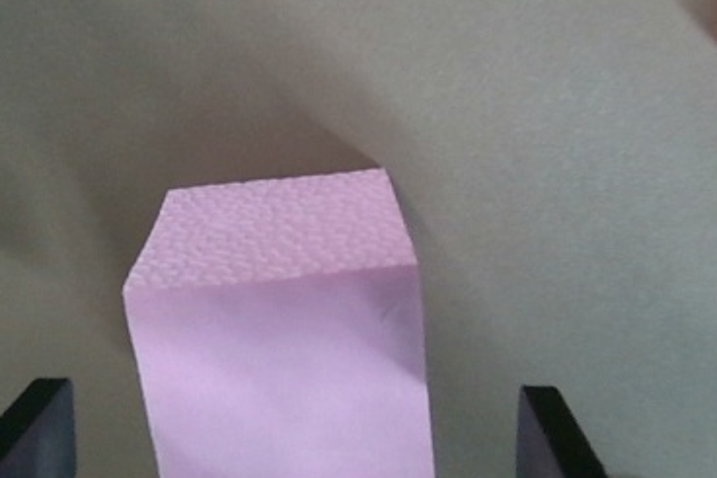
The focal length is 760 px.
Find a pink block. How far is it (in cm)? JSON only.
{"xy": [271, 295], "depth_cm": 15.0}
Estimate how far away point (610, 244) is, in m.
0.216
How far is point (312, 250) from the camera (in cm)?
16.1
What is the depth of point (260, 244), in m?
0.165
